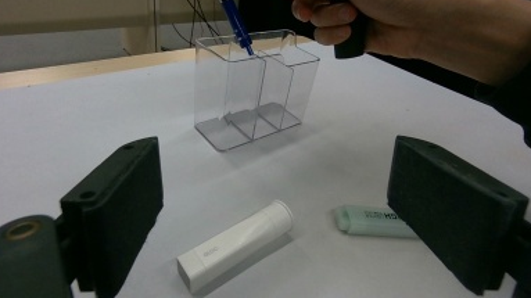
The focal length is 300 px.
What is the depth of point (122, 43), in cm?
208.3
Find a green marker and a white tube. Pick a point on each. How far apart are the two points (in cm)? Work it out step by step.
Green marker: at (375, 219), depth ≈ 24.8 cm
White tube: at (236, 243), depth ≈ 20.6 cm
Offset across the image ≈ 11.2 cm
Depth offset = 24.8 − 20.6 = 4.2 cm
Straight-line distance = √(offset across the image² + depth offset²) = √(11.2² + 4.2²) = 12.0 cm
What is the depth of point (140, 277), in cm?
19.7
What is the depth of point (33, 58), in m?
1.814
